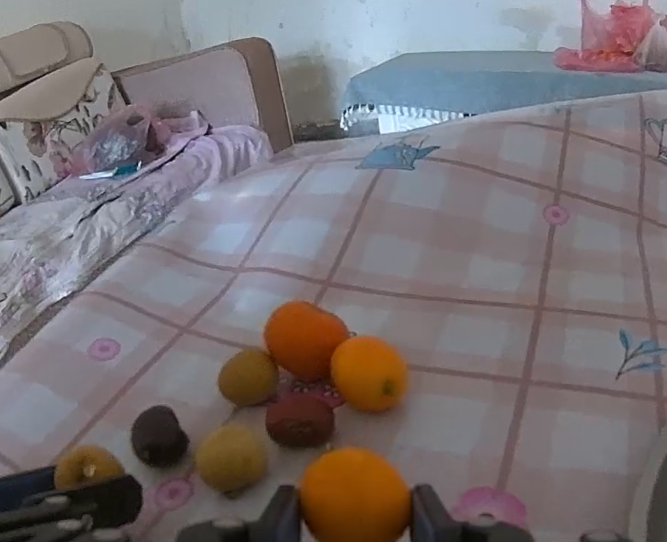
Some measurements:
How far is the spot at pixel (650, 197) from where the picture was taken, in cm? Its depth is about 36.5 centimeters.
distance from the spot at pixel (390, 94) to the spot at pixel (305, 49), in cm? It's about 94.4 centimeters.
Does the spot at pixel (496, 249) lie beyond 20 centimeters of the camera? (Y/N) Y.
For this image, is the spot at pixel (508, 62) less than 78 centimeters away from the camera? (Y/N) N.
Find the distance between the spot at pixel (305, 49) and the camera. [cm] Looks like 248.1 centimeters.
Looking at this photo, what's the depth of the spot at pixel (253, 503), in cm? 20.1 centimeters from the camera.
